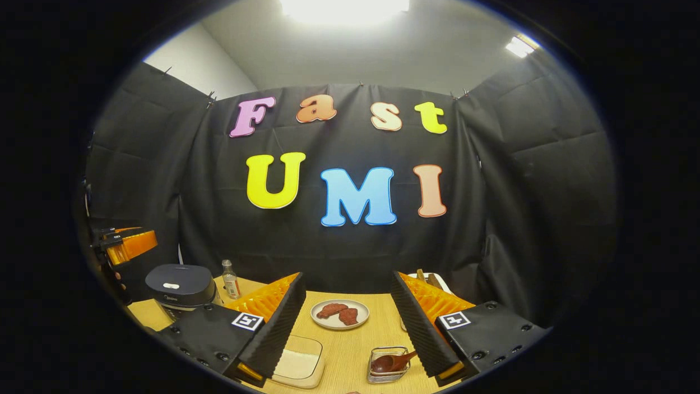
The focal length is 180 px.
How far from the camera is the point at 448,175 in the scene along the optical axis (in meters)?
0.872

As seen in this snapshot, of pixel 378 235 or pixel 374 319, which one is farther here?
pixel 378 235

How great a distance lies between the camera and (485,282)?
612mm

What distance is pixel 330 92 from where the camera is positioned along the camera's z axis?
93.7 centimetres

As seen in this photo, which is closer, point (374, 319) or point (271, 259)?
point (374, 319)

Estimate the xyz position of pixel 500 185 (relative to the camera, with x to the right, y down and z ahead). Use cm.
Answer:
(77.8, -7.2, 68.4)

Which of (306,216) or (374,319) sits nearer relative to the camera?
(374,319)

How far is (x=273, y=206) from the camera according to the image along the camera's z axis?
2.537ft

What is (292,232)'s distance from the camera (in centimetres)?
78.2

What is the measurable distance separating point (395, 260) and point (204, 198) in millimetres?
1060

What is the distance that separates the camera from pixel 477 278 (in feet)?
2.214

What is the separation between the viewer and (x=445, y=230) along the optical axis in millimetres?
827

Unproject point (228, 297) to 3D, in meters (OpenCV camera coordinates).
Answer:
(-0.510, 0.471, 0.504)

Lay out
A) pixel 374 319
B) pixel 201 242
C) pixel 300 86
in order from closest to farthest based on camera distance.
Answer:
pixel 374 319 → pixel 201 242 → pixel 300 86

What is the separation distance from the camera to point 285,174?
31.57 inches

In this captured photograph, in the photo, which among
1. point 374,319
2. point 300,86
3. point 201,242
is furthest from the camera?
point 300,86

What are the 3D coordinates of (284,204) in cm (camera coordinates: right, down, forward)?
(-29.7, 3.8, 77.9)

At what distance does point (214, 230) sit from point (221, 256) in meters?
0.164

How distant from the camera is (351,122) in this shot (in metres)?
0.898

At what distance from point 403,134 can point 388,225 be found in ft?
1.860

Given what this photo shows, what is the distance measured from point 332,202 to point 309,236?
20.5cm

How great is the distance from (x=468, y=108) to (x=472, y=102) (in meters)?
0.065

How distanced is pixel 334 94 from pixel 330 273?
1141 mm
